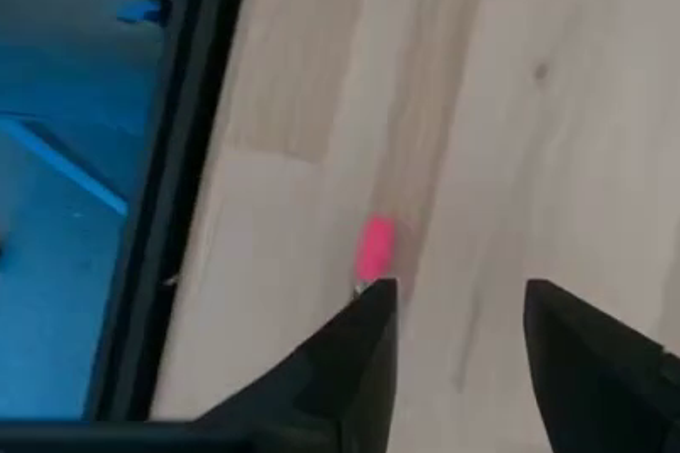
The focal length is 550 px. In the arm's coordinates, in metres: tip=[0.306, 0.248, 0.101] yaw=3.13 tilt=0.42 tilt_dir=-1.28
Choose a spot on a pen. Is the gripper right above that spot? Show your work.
Pen: pixel (376, 247)
Spot straight below the gripper: (476, 266)
Gap right in the picture ≈ -0.039 m
Gap up in the picture ≈ 0.008 m
Picture right, in the arm's axes = (cos(yaw), sin(yaw)) = (cos(3.13), sin(3.13)) = (-1.000, 0.012)
Picture up, in the arm's axes = (-sin(yaw), cos(yaw)) = (-0.012, -1.000)
Move = gap right × picture right + gap up × picture up = -0.039 × (-1.000, 0.012) + 0.008 × (-0.012, -1.000) = (0.039, -0.008) m
Target = tip + move = (0.306, 0.248) + (0.039, -0.008) = (0.345, 0.240) m
Distance to move = √(0.039² + (-0.008)²) = 0.040 m
Lined up (within 0.02 m)? 0.040 ≥ 0.02, so no
